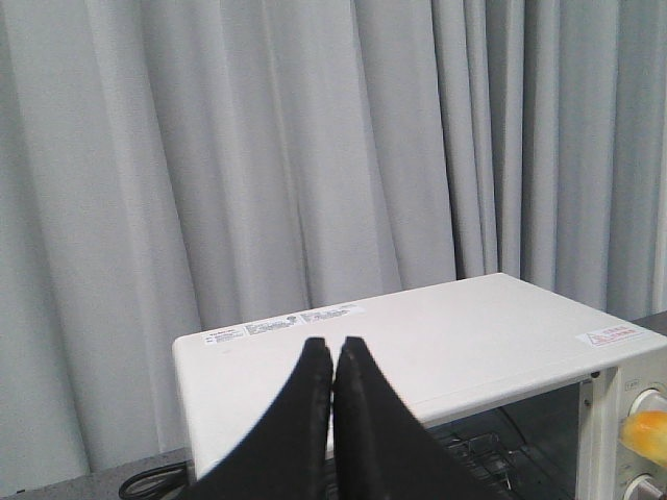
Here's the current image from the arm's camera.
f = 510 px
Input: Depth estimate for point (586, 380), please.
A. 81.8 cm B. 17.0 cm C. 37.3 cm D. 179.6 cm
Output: C. 37.3 cm
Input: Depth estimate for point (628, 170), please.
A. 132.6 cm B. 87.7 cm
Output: B. 87.7 cm
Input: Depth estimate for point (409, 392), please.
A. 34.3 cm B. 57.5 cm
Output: A. 34.3 cm
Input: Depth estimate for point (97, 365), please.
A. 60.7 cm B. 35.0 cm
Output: A. 60.7 cm
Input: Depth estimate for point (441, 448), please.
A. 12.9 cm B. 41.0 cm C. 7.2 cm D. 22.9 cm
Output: C. 7.2 cm
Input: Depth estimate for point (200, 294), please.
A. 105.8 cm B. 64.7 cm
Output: B. 64.7 cm
